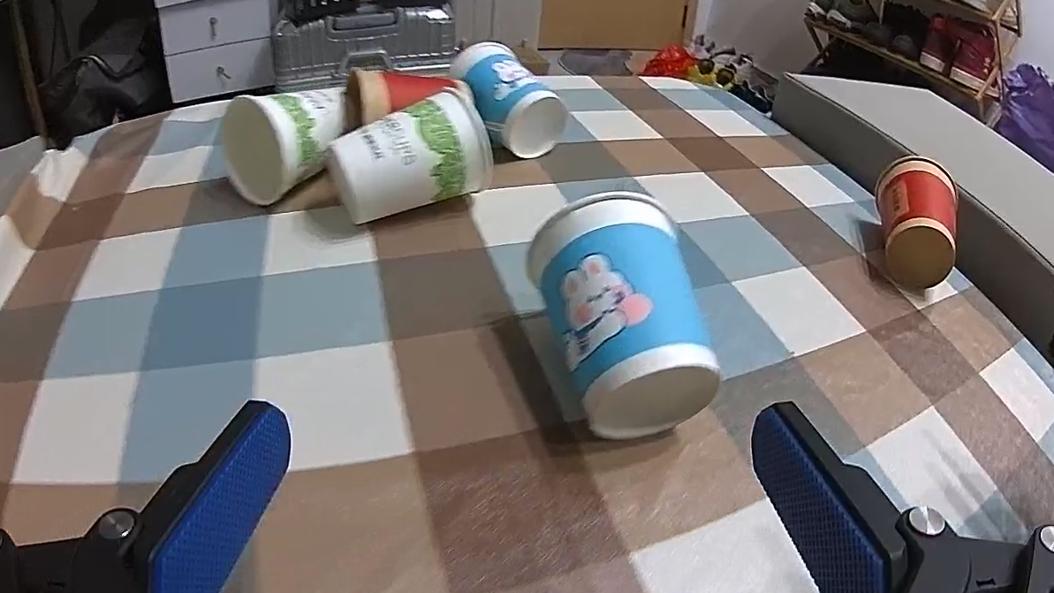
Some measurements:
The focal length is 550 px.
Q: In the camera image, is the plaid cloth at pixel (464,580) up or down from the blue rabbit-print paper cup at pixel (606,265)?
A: down
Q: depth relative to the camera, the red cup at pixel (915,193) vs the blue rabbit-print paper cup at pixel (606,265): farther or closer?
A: farther
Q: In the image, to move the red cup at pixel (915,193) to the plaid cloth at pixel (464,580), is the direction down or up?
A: down
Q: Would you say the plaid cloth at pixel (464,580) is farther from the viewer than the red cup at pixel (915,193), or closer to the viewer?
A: closer
